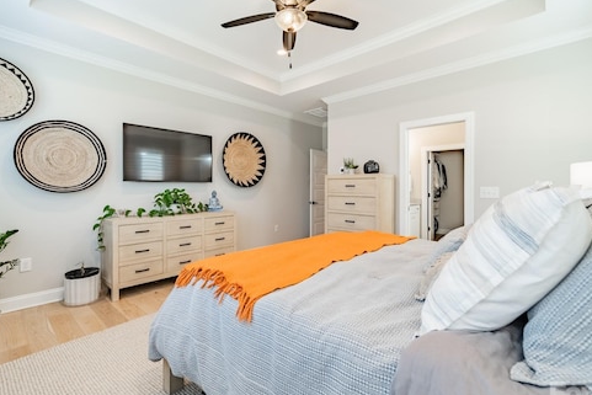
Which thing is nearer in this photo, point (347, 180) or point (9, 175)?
point (9, 175)

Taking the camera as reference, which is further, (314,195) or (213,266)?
(314,195)

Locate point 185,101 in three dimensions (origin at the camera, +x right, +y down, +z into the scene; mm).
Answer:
(-1486, -1282, 3806)

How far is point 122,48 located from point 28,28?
2.39 ft

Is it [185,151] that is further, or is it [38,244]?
[185,151]

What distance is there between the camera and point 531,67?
2.92 m

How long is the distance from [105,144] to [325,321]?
10.5 feet

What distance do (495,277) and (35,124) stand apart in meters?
3.62

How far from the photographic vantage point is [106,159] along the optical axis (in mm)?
3106

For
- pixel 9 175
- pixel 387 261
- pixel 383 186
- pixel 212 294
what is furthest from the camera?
pixel 383 186

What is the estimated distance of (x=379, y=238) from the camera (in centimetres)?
242

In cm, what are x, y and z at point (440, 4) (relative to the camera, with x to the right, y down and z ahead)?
(125, -169, 259)

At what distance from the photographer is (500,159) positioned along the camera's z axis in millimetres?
3107

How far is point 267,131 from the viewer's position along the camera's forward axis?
491cm

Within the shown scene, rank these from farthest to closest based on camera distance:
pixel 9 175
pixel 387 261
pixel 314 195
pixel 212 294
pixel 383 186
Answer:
pixel 314 195 > pixel 383 186 > pixel 9 175 > pixel 387 261 > pixel 212 294

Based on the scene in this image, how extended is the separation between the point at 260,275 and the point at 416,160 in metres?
4.82

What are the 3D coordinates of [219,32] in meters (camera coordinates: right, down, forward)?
(-0.80, -1.71, 2.96)

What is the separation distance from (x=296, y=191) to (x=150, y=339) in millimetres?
4106

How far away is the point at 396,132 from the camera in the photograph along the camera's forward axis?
3.81 meters

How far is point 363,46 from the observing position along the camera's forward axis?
129 inches

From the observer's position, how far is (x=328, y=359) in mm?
928

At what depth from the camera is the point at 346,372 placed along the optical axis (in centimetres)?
88

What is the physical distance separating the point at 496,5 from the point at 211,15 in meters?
2.49
